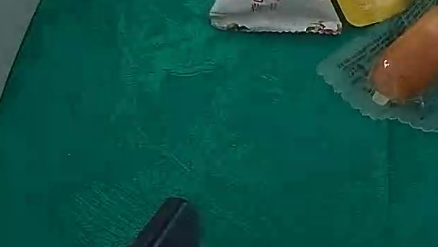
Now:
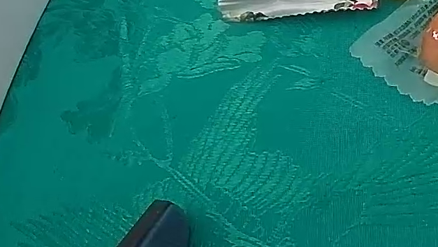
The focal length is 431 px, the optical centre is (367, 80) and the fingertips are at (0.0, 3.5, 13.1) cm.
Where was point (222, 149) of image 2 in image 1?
[208, 140]
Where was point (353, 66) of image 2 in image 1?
[317, 82]
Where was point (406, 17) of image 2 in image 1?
[363, 44]
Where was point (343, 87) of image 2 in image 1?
[308, 98]
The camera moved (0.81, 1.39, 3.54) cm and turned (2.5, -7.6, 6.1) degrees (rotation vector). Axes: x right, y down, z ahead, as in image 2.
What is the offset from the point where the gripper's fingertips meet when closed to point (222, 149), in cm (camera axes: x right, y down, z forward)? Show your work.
In image 1: (208, 140)
Lens distortion: large, but it mostly cancels out here
Without the rotation = (208, 140) rotated by (-2.5, 7.6, -6.1) degrees = (277, 170)
Shift in x = 277 - 222 = 55 px
Pixels from centre = 277 - 367 = -90 px
Depth = (focal length × move right - pixels from centre × move ahead) / shift = (431 × 0.81 - (-90) × 3.54) / 55 = (349.11 - (-318.6)) / 55 = 667.71 / 55 = 12.1 cm
Right of the camera ≈ -4.3 cm
Down from the camera ≈ 2.0 cm
From the fingertips = (right, down, depth) - fingertips = (-4.3, 2.0, 12.1) - (0.0, 3.5, 13.1) = (-4.3, -1.5, -1.0) cm
Would the fingertips close on that exact spot? maybe
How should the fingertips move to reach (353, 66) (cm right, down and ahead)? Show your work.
In image 1: (317, 82)
Lens distortion: small
Without the rotation = (317, 82) rotated by (-2.5, 7.6, -6.1) degrees = (376, 103)
Shift in y = 103 - 66 = 37 px
Pixels from centre = 103 - 80 = 23 px
Depth = (focal length × move down - pixels from centre × move ahead) / shift = (431 × 1.39 - 23 × 3.54) / 37 = (599.09 - 81.42) / 37 = 517.67 / 37 = 14.0 cm
Right of the camera = (x - centre x) × depth / focal length = (353 - 367) × 14.0 / 431 = -0.5 cm
Down from the camera = (y - centre y) × depth / focal length = (66 - 80) × 14.0 / 431 = -0.5 cm
From the fingertips = (right, down, depth) - fingertips = (-0.5, -0.5, 14.0) - (0.0, 3.5, 13.1) = (-0.5, -4.0, 0.9) cm
Would the fingertips close on that exact spot? no
